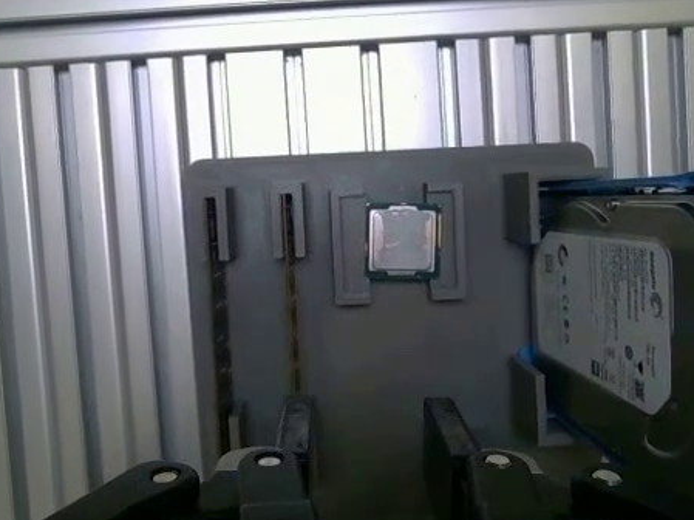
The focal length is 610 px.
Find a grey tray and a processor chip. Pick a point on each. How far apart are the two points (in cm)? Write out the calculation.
Grey tray: pixel (373, 362), depth ≈ 30.8 cm
Processor chip: pixel (401, 242), depth ≈ 29.4 cm
Offset in the image plane ≈ 6.2 cm
Depth offset = 30.8 − 29.4 = 1.4 cm
Straight-line distance = √(offset in the image plane² + depth offset²) = √(6.2² + 1.4²) = 6.4 cm
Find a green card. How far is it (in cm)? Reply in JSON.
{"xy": [292, 314], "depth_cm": 30.5}
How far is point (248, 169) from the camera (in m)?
0.303
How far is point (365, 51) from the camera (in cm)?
31.2
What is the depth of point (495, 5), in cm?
31.0
